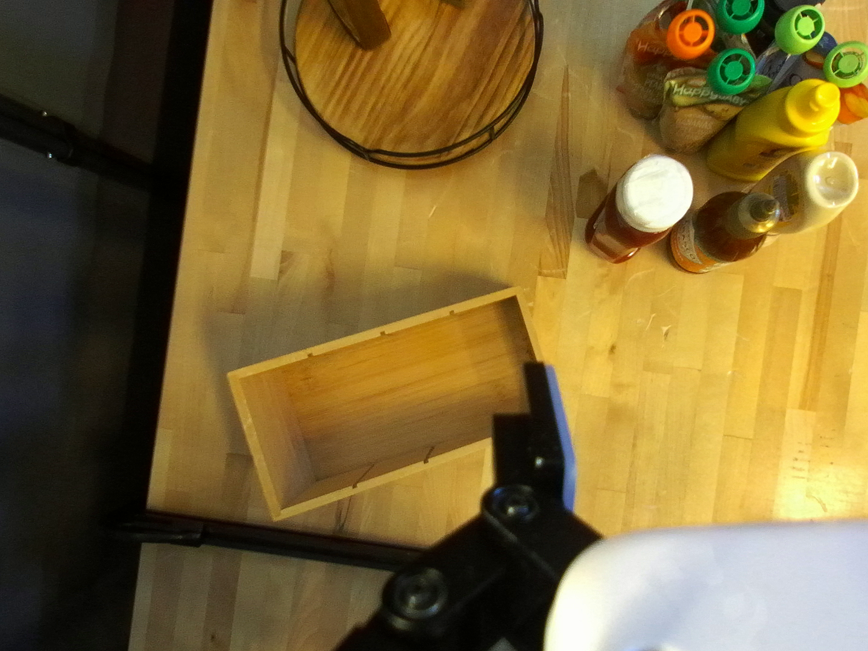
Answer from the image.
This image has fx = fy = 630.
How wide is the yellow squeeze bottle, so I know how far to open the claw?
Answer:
Approx. 2.1 inches.
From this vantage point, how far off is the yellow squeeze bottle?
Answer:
Approx. 19.2 inches.
